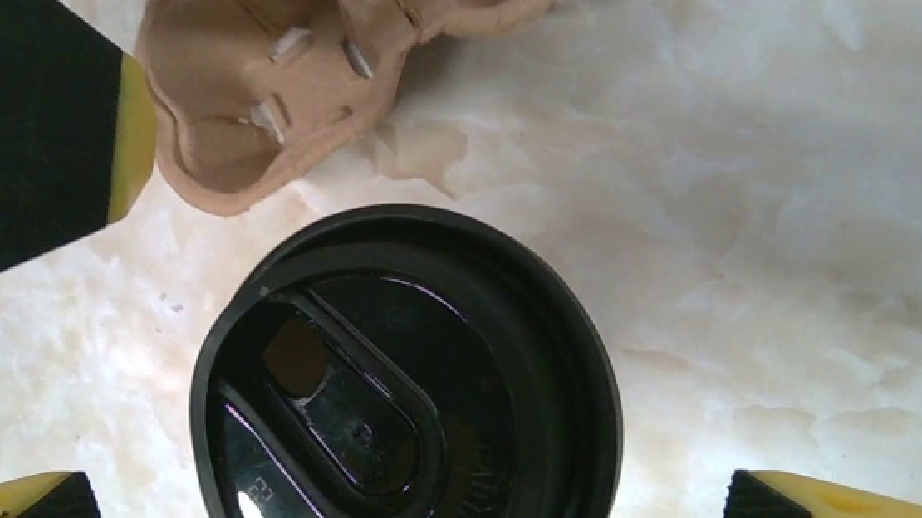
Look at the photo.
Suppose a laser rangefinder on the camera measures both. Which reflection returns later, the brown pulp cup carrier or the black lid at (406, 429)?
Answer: the brown pulp cup carrier
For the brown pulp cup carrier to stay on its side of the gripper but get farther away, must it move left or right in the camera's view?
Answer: left
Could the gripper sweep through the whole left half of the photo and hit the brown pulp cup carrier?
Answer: yes
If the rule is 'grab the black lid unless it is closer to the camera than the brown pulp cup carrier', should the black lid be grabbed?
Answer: no
